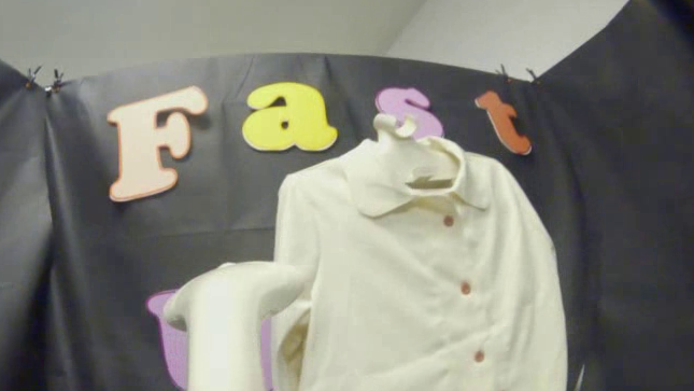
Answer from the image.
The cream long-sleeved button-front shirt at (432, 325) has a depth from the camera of 0.38 m.
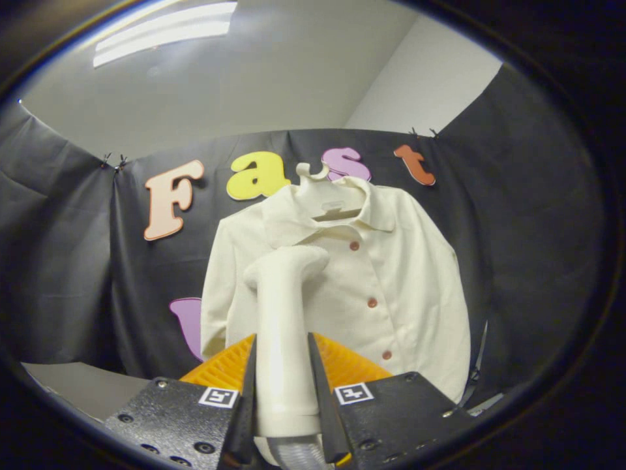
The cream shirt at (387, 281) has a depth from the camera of 0.30 m.
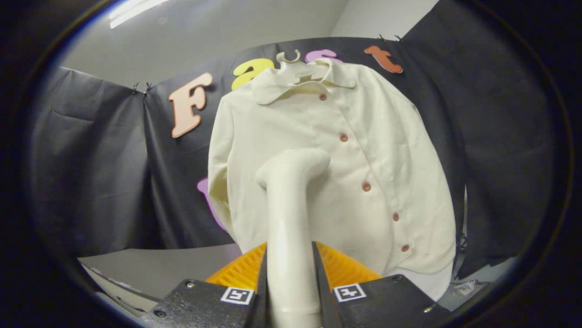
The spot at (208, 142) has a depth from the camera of 0.67 m.
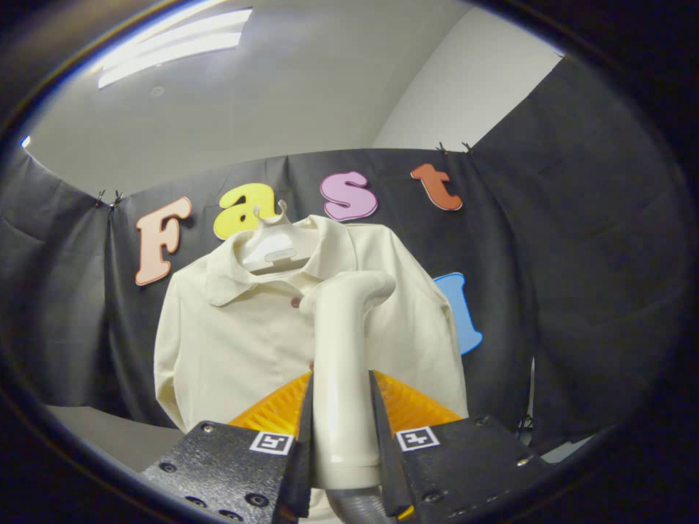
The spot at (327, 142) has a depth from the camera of 2.17 m.
